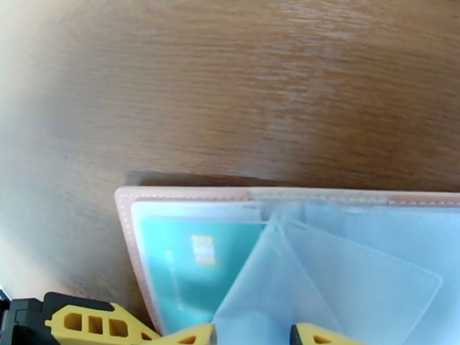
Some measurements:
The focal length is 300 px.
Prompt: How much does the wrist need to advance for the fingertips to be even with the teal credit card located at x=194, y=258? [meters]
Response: About 0.022 m along the axis.

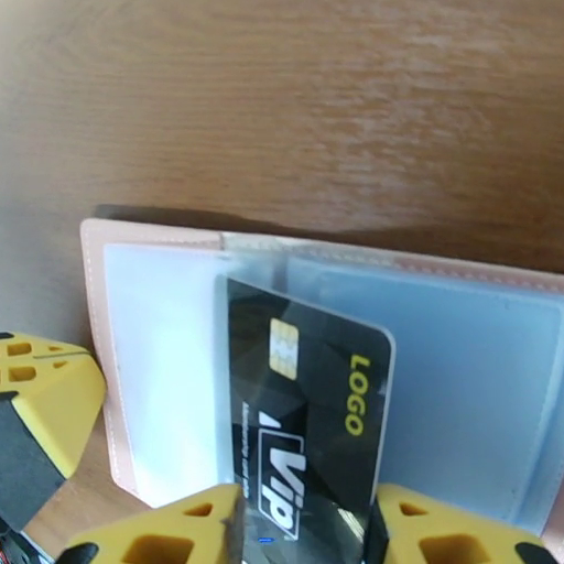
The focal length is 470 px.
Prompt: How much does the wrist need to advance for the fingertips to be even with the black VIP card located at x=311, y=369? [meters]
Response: About 0.010 m along the axis.

